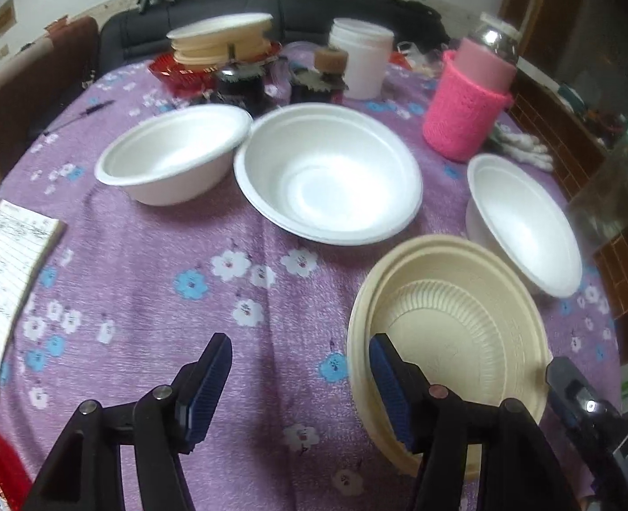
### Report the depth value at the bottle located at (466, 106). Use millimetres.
about 224 mm

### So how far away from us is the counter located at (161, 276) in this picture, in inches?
about 7 in

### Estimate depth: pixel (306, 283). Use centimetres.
about 18 cm

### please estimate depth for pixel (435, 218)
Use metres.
about 0.22 m

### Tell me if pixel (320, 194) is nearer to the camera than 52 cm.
yes

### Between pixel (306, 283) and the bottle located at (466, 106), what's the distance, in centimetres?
about 24 cm

